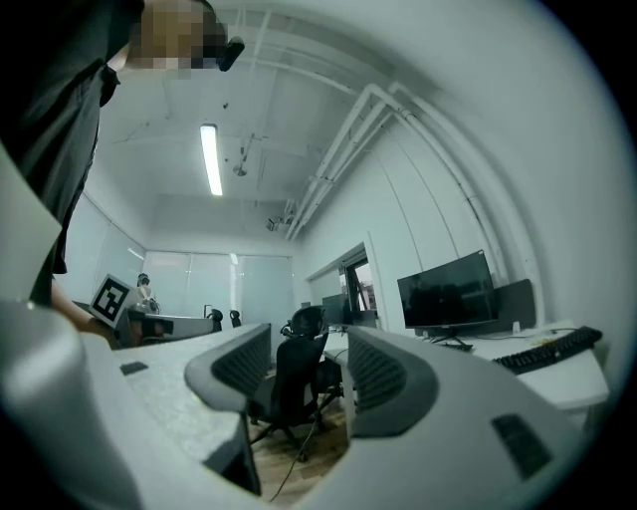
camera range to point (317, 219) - 3.08m
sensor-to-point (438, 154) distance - 0.85m
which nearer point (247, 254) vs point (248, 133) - point (248, 133)
